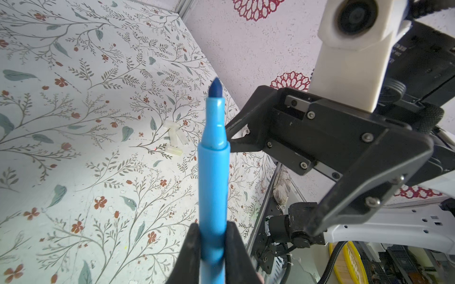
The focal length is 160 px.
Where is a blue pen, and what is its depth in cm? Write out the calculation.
Location: (214, 150)
Edges: (198, 180), (228, 181)
Span in pixels = √((228 − 198)² + (181 − 180)²) = 30 px
True span ≈ 1.3 cm
Depth = focal length × true span / span in pixels = 160 × 1.3 / 30 = 6.9 cm
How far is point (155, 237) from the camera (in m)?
0.257
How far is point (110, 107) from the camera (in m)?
0.291
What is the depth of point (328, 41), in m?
0.115
